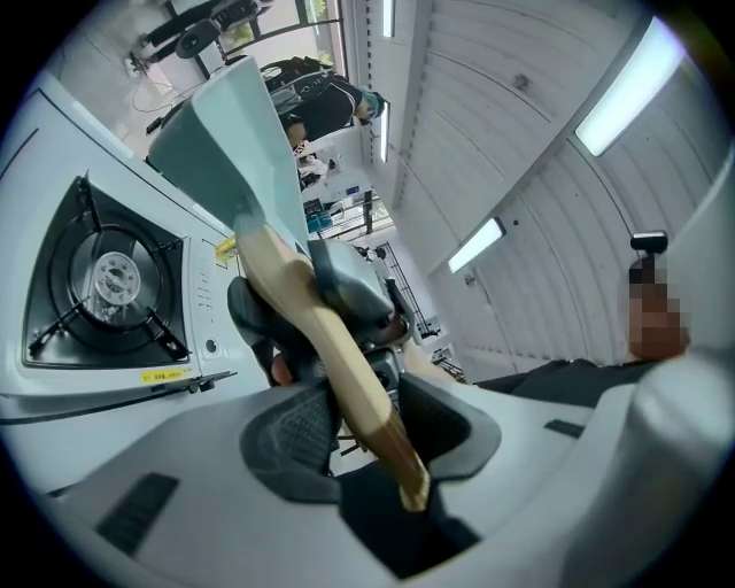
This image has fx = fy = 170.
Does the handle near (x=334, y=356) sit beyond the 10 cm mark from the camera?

No.

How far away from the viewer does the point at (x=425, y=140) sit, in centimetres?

Roughly 202.6 cm.

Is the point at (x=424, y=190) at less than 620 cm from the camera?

Yes.

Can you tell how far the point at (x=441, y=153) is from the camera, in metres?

1.893 m or so.

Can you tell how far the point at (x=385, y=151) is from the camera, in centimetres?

Its depth is about 259.9 cm.

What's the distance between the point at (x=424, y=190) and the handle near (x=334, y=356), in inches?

Around 128.8 in, point to point.

